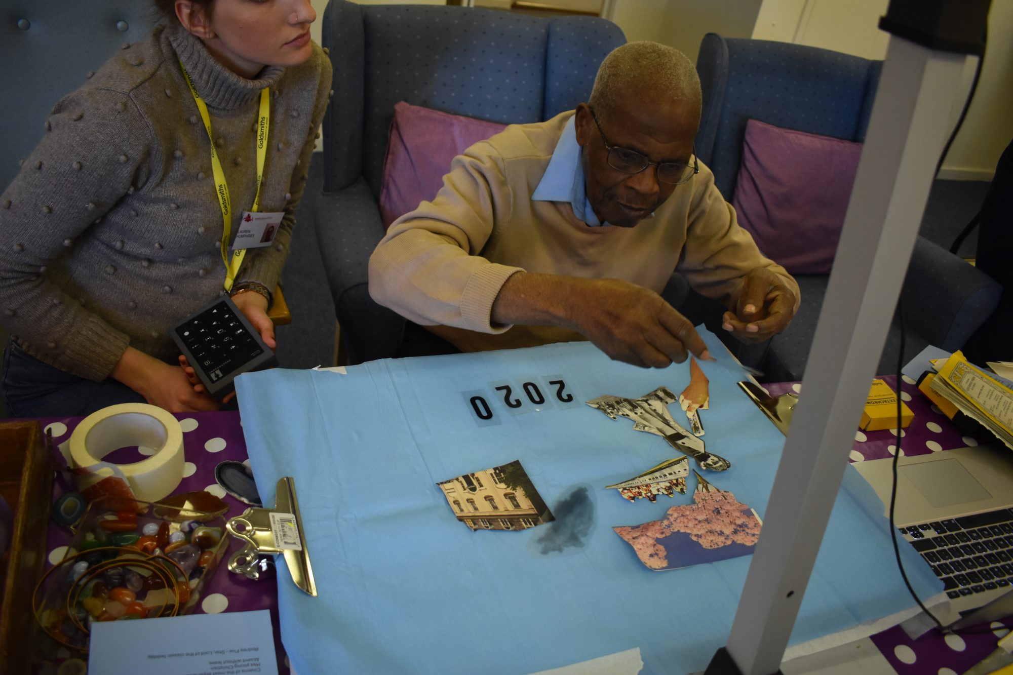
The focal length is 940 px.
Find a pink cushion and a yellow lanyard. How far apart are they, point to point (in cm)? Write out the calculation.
Pink cushion: at (794, 195), depth ≈ 195.9 cm
Yellow lanyard: at (220, 175), depth ≈ 129.8 cm
Gap across the image ≈ 100.2 cm
Depth gap = 195.9 - 129.8 = 66.1 cm
Straight-line distance = sqrt(gap across the image^2 + depth gap^2) = sqrt(100.2^2 + 66.1^2) = 120.0 cm
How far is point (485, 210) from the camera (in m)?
1.317
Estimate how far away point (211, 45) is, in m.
1.223
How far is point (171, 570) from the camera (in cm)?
88.8
